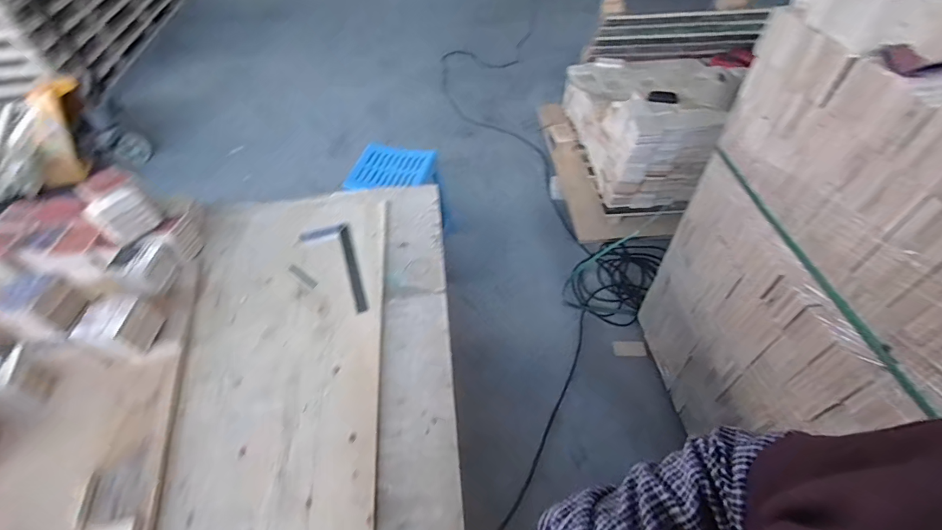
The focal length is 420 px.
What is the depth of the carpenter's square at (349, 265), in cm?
93.2
